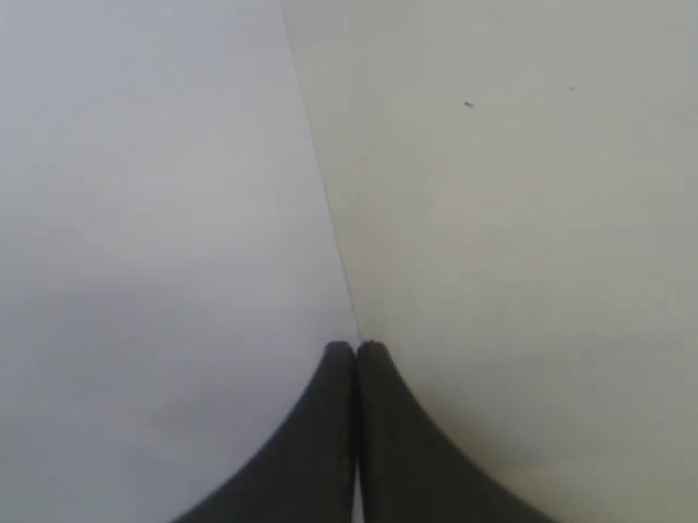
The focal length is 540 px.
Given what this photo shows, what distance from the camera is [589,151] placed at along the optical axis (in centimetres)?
13.6

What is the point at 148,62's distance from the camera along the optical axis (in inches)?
5.59

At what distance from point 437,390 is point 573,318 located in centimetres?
3.6

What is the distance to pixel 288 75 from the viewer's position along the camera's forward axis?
0.141 meters

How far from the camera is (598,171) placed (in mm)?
135

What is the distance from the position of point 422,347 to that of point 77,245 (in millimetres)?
88

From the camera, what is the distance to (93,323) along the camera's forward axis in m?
0.132

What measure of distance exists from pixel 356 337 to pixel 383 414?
0.044m

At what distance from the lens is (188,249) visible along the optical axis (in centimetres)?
13.4

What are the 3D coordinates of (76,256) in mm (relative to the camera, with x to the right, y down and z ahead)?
(-67, -1, 135)

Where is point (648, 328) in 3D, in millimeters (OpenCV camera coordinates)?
(70, 15, 129)

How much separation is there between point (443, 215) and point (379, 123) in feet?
0.096

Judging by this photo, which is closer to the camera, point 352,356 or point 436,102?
point 352,356

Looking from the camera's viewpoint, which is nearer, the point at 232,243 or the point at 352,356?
the point at 352,356

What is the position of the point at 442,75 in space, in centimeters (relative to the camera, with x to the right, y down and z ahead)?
(2.4, -4.8, 14.0)

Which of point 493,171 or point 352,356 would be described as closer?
point 352,356

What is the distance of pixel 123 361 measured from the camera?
0.131 metres

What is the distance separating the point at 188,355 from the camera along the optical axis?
131 millimetres

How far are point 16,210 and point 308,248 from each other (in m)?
0.074

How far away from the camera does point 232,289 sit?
133mm

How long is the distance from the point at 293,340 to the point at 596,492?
2.99 inches
